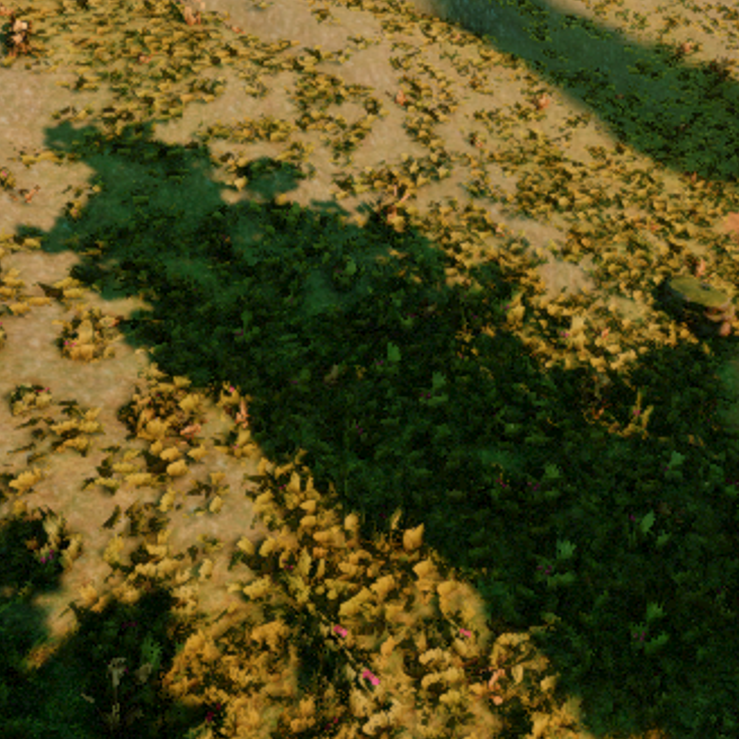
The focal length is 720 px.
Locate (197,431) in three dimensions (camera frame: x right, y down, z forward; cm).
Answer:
(-233, 75, 1083)

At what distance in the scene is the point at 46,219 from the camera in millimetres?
12887

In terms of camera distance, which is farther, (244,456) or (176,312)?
(176,312)

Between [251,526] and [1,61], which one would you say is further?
[1,61]

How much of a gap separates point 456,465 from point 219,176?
730 cm

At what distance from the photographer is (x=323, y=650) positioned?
328 inches

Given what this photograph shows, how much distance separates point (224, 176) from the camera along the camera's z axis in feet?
46.2

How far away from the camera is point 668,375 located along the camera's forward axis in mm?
12892

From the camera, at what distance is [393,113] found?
16504mm

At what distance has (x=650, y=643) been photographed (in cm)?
875

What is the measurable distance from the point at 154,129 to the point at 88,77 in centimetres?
204

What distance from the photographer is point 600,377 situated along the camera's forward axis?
465 inches

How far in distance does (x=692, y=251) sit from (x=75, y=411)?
13.0 metres

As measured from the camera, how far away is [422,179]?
1540cm

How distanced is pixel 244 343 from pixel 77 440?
3.10 metres

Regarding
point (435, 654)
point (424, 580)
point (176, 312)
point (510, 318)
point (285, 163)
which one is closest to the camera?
point (435, 654)

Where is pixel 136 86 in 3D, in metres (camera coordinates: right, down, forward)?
(-4.79, -5.90, 14.90)

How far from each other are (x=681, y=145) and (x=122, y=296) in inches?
614

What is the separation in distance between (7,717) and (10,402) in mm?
3622

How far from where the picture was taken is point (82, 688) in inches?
313

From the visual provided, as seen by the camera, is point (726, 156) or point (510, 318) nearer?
point (510, 318)

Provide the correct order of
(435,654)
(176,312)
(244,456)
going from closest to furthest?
(435,654), (244,456), (176,312)

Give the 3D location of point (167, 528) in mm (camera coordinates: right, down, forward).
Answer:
(-2311, 1764, 9498)
